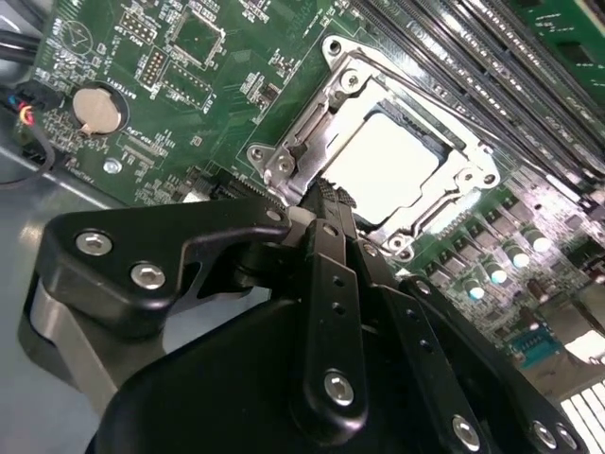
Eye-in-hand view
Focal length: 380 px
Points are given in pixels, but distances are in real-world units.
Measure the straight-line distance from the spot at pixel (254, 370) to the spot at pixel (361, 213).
approximately 0.122 metres
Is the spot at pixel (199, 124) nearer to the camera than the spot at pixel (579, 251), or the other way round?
the spot at pixel (199, 124)
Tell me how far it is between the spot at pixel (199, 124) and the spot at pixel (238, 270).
approximately 0.086 metres
